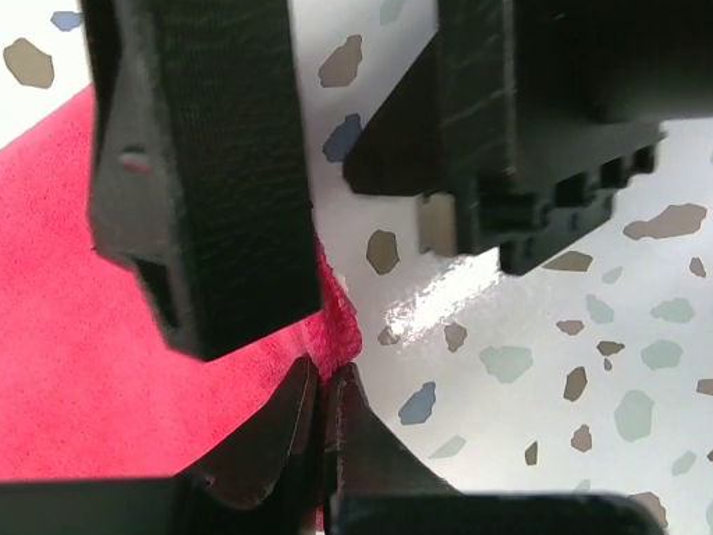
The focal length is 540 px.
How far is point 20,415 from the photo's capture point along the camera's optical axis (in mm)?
190

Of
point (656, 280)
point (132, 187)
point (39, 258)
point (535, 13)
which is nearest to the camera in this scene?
point (535, 13)

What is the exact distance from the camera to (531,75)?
7.5cm

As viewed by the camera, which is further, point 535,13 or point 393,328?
point 393,328

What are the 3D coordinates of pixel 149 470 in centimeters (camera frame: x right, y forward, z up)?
(-7.6, 19.6, -7.4)

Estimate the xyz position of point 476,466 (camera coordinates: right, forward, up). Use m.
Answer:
(0.047, 0.211, -0.078)

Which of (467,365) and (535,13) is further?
(467,365)

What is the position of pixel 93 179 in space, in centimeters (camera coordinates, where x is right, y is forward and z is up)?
(-5.6, 11.5, 1.9)

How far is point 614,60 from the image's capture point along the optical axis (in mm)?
76

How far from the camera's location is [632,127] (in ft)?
0.34

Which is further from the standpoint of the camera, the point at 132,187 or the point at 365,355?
the point at 365,355

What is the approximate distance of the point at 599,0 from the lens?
7.2 centimetres

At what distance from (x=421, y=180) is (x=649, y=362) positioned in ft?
0.39

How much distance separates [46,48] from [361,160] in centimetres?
11.6

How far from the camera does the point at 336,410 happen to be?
0.338 feet

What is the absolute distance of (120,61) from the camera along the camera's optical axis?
0.09 meters

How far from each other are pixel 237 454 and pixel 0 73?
178 millimetres

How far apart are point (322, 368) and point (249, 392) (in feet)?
0.23

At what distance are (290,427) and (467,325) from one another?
12.2 cm

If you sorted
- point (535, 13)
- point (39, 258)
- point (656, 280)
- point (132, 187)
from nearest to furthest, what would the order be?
point (535, 13)
point (132, 187)
point (39, 258)
point (656, 280)

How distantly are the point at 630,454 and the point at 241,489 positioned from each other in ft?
0.64

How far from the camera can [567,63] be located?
8.1 cm

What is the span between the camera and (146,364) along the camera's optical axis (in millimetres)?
190
